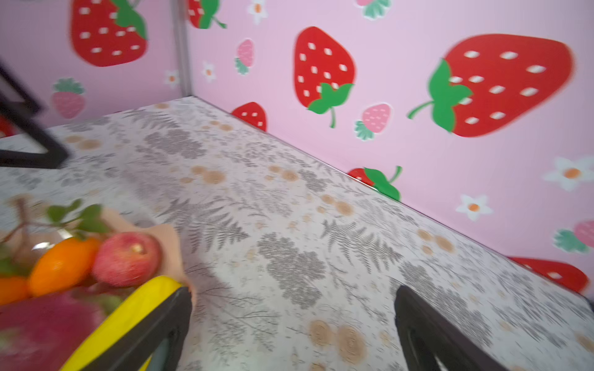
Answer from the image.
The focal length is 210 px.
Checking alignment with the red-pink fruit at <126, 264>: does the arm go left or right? Left
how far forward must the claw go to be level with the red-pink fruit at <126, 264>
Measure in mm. 99 mm
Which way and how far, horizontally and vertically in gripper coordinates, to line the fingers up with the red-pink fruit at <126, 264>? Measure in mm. 174 mm left and 87 mm down
